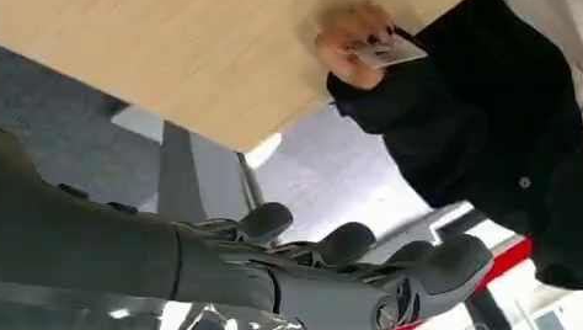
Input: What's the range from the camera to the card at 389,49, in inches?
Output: Approx. 21.5 inches.
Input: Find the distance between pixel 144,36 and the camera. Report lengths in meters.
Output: Approx. 0.493 meters.
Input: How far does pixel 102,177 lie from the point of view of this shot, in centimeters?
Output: Approx. 201.8 centimeters.
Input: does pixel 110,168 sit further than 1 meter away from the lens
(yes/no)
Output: Yes.
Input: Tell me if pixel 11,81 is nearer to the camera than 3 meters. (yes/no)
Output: Yes.
